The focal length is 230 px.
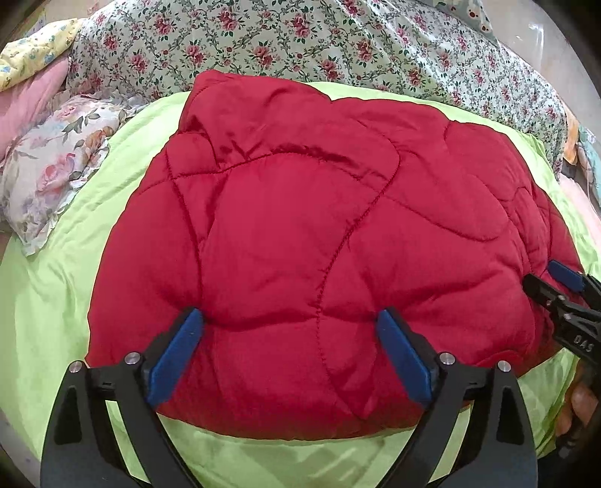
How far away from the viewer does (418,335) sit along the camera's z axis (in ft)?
0.229

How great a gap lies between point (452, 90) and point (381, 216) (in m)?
0.610

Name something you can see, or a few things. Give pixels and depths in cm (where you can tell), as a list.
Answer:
- floral quilt [301, 41]
- red quilted padded garment [301, 244]: 10.4 cm
- floral pillow [49, 165]
- yellow cloth [34, 56]
- lime green sheet [45, 308]

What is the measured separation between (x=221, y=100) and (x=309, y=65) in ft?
1.166

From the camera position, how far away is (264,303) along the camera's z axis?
95 mm

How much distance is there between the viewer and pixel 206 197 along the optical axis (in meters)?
0.122

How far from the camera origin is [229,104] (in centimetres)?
16.2

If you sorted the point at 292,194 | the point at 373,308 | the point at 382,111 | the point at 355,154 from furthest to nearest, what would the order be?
1. the point at 382,111
2. the point at 355,154
3. the point at 292,194
4. the point at 373,308

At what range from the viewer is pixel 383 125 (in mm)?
189

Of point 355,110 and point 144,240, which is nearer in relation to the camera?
point 144,240

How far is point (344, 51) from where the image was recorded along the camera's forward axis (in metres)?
0.354

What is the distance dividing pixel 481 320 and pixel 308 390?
8.9 cm

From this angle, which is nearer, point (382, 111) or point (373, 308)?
point (373, 308)

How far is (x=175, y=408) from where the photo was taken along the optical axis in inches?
3.48

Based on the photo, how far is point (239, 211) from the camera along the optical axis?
11.4cm

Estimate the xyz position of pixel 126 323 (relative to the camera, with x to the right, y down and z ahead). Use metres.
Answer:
(-0.082, 0.039, 0.091)

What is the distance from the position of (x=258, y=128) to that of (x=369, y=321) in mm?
150

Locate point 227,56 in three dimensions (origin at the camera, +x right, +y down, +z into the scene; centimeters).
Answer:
(-13.0, -39.2, 34.8)
